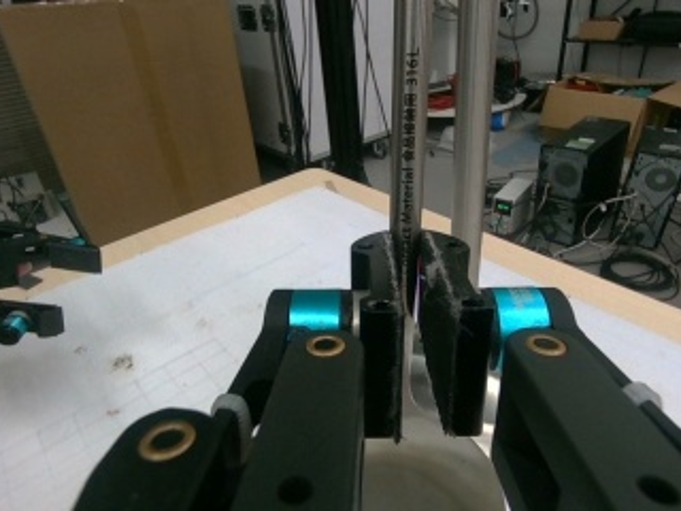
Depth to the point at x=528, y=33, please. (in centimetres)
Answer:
About 308.3 cm.
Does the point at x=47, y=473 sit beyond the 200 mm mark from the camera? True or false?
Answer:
True.
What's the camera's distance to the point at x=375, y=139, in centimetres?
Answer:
About 255.3 cm.
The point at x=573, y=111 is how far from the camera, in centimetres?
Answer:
About 234.7 cm.
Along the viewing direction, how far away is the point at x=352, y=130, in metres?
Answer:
About 1.415 m.
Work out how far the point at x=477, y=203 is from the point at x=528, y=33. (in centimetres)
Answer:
About 341.7 cm.
